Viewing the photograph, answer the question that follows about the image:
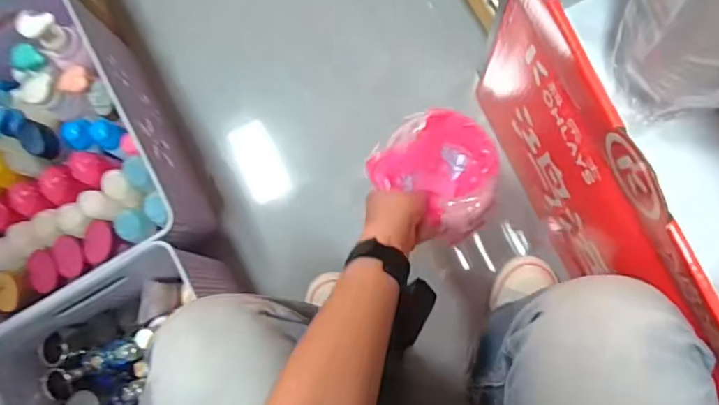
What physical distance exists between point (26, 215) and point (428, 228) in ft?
1.790

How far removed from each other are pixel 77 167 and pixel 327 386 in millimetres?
546

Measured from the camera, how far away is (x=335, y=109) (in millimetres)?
904

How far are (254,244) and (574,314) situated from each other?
602 millimetres

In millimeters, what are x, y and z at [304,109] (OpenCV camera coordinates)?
(-93, -155, 903)

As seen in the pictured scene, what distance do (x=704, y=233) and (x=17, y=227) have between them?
0.794 metres

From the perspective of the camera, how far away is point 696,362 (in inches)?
14.09

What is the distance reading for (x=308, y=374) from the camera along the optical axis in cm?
36.8

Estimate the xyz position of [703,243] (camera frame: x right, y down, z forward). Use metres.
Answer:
(0.303, 0.036, 0.474)

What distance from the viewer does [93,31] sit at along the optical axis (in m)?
0.735

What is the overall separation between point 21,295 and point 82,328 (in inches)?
3.57

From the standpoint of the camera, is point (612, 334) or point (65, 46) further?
point (65, 46)

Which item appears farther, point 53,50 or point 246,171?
point 246,171

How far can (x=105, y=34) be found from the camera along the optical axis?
78.3 centimetres

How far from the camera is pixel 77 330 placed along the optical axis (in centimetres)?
75.2

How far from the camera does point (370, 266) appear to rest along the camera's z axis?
1.501 feet

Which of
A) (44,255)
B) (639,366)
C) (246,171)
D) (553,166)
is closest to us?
(639,366)

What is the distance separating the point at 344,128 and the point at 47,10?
0.451 meters

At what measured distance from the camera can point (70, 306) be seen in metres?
0.697

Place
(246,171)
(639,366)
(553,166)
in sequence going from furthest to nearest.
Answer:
(246,171), (553,166), (639,366)

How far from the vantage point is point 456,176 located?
685 mm

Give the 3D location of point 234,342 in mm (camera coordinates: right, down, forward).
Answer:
(-93, 104, 400)
